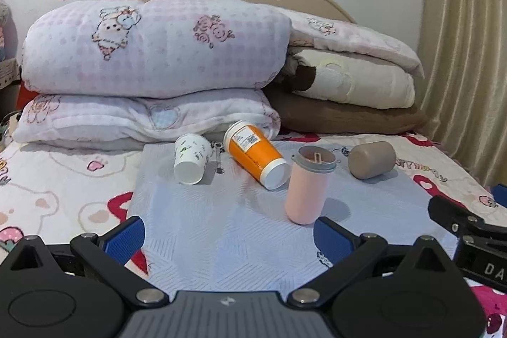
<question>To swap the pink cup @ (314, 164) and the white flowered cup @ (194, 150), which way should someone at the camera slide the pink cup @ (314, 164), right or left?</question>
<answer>left</answer>
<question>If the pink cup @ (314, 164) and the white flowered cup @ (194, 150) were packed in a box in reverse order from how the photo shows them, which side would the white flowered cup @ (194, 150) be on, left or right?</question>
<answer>right</answer>
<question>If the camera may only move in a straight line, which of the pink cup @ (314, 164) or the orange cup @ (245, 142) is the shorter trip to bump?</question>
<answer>the pink cup</answer>
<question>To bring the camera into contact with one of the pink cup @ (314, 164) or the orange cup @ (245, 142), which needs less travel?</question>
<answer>the pink cup</answer>
